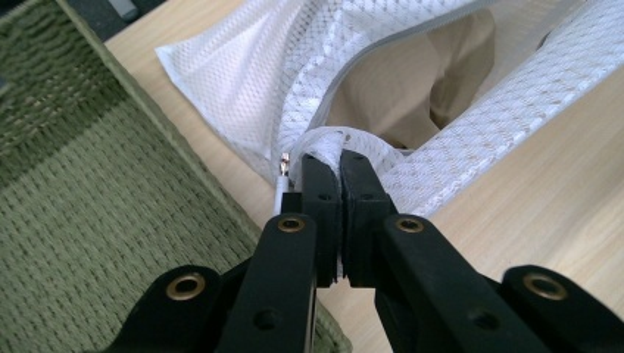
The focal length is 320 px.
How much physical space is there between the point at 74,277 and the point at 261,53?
12.05 inches

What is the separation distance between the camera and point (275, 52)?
0.37m

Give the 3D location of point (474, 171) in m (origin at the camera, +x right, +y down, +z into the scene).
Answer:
(0.064, -0.002, 0.125)

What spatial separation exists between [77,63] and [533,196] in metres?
0.49

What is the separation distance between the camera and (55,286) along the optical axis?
31.1 cm

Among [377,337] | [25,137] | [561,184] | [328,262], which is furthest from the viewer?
[25,137]

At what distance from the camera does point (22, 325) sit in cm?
30.2

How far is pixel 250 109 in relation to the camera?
35.1 cm

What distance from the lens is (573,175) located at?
0.32 metres

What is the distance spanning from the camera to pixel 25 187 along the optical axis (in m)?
0.34

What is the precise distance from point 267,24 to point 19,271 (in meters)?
0.37

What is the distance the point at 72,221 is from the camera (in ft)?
1.08

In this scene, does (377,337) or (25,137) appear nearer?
(377,337)

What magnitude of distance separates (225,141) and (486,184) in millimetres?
272

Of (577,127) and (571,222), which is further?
(577,127)

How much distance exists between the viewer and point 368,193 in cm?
8.9

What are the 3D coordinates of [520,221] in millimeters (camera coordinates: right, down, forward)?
(200, 43, 306)

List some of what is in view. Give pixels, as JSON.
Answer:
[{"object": "tan cloth", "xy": [411, 81]}]
